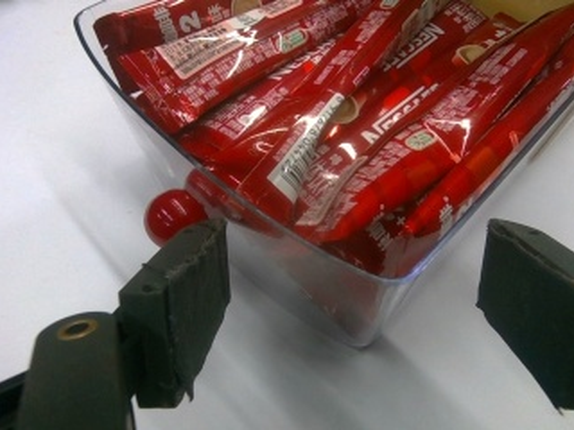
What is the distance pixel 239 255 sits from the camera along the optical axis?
123mm

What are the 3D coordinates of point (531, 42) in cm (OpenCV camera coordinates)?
(8.1, -5.7, 12.2)

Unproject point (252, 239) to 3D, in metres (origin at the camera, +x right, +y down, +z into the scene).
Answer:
(-0.008, 0.006, 0.097)

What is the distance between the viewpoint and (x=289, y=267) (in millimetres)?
100

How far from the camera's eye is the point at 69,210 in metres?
0.150

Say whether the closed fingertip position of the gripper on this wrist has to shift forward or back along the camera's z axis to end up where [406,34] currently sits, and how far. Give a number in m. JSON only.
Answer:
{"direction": "forward", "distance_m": 0.025}

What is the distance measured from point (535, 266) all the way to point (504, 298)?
0.47 inches

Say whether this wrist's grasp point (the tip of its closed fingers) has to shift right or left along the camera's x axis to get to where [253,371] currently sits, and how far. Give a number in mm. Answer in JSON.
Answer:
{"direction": "left", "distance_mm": 28}

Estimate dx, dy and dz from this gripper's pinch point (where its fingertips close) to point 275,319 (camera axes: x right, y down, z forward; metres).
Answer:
(-0.022, 0.028, 0.019)

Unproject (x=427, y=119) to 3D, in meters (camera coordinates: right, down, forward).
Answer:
(0.043, -0.029, 0.114)

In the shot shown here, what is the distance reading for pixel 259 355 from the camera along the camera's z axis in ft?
0.403

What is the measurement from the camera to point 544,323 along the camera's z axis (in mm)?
70

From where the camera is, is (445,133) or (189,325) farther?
(445,133)

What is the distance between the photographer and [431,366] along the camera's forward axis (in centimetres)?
12.4

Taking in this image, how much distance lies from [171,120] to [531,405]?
0.145 meters

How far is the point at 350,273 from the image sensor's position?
0.077 metres

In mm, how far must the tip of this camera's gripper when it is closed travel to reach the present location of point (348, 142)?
28

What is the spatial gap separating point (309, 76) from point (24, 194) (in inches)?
4.50

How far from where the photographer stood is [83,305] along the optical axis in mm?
129

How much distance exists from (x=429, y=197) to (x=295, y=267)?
3.7 centimetres

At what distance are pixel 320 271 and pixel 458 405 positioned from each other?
0.236 feet

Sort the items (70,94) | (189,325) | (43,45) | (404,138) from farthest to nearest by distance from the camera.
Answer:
(43,45)
(70,94)
(404,138)
(189,325)

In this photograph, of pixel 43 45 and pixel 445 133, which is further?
pixel 43 45

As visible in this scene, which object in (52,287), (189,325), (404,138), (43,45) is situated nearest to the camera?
(189,325)

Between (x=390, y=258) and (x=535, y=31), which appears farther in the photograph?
(x=535, y=31)

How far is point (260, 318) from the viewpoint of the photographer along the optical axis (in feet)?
0.427

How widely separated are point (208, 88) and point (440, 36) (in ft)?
0.310
